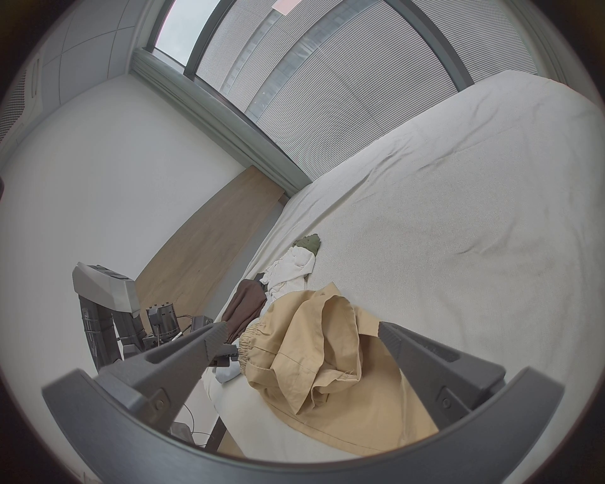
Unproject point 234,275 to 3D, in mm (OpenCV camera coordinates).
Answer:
(-421, 206, 965)

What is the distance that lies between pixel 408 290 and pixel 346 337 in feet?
0.414

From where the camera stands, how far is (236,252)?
40.02 inches

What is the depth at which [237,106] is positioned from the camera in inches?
43.17

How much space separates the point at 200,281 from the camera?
2.704 feet

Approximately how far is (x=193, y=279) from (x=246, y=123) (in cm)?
119.4

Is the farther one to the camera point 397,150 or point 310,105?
point 310,105

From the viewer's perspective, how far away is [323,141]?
113.8cm

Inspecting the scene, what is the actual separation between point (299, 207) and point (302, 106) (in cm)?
77.5

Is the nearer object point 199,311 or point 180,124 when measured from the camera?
point 199,311

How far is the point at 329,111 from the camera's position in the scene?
96.0 cm

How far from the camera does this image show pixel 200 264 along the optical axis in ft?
2.810

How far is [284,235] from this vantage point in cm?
86.0

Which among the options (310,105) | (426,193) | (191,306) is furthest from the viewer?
(310,105)

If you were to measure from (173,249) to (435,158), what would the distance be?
1.227 metres

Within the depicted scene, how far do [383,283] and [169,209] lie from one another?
47.24 inches

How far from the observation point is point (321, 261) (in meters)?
0.468

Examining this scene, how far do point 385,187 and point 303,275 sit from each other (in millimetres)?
368

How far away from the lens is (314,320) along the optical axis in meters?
0.220

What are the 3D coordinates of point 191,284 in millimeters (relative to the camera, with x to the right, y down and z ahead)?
(-612, 231, 789)

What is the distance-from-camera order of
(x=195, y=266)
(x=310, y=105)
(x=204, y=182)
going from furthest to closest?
(x=204, y=182) > (x=310, y=105) > (x=195, y=266)

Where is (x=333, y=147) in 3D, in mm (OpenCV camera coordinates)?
(249, -737, 1146)

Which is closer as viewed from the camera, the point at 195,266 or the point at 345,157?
the point at 195,266
